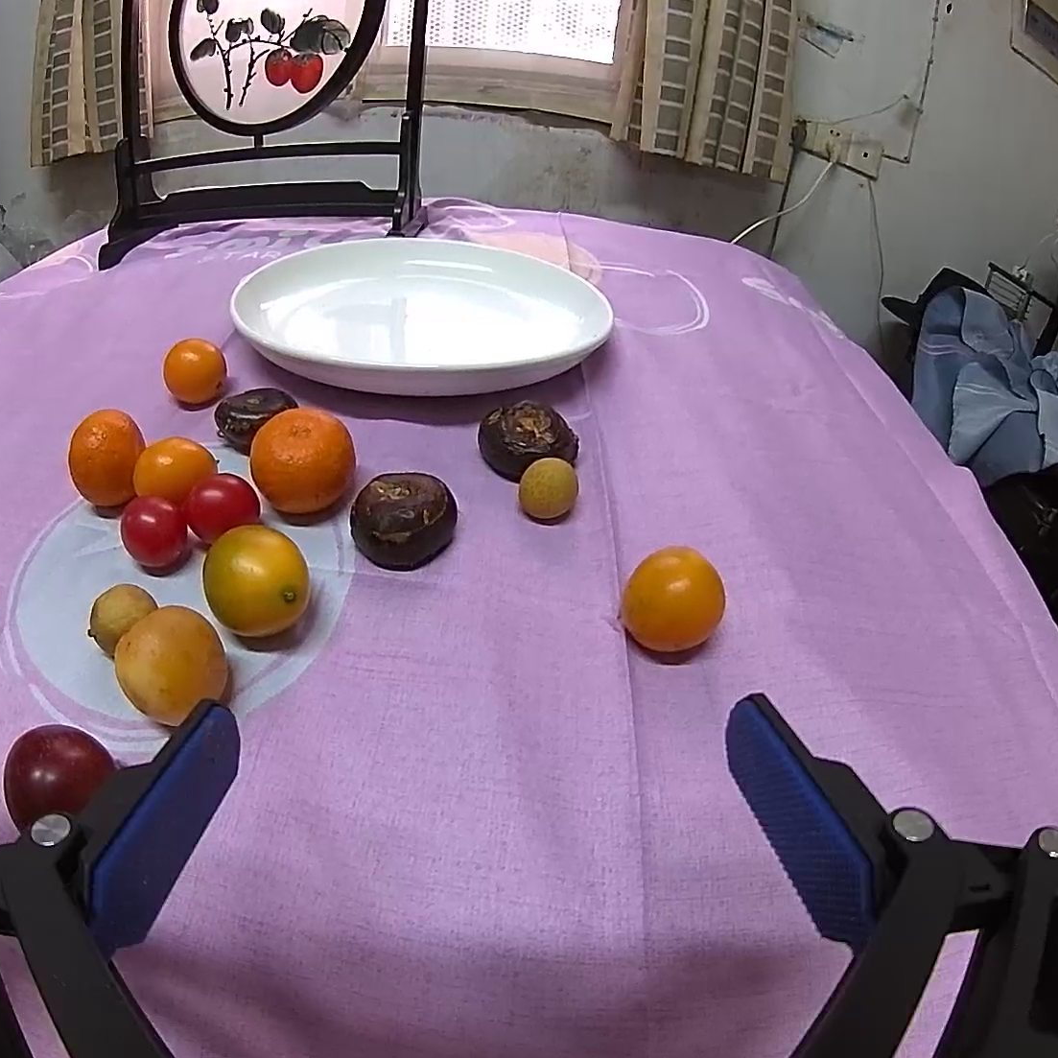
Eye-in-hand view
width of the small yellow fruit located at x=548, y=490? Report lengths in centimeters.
That'd be about 2.5 cm.
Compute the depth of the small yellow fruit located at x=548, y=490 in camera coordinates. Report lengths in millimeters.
Somewhere near 247 mm.
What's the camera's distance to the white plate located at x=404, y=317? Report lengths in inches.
The white plate located at x=404, y=317 sits about 15.5 in away.
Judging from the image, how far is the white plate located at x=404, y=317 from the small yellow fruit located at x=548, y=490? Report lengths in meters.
That's roughly 0.216 m.
